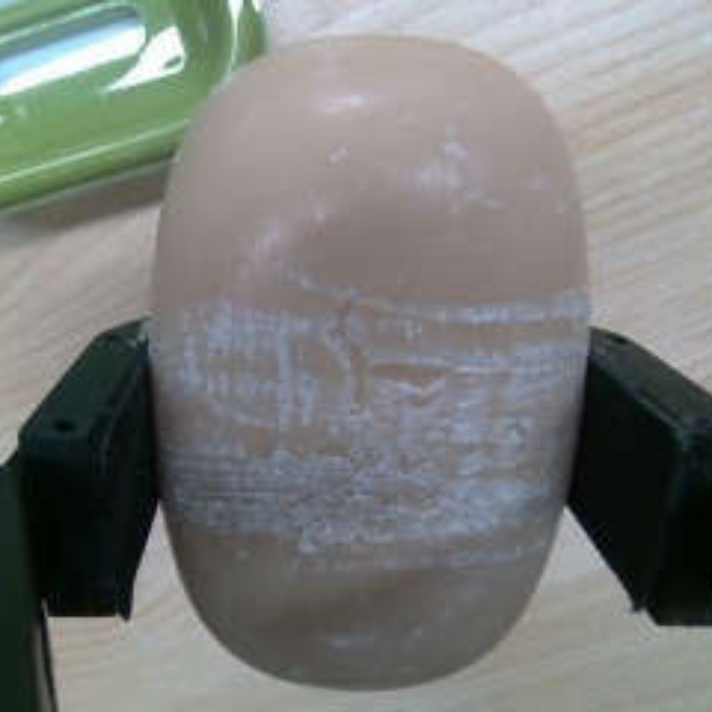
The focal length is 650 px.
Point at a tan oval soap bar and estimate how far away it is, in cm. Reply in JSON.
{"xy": [372, 292], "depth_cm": 6.3}
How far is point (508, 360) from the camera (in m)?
0.066
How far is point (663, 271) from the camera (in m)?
0.169
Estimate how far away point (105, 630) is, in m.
0.202
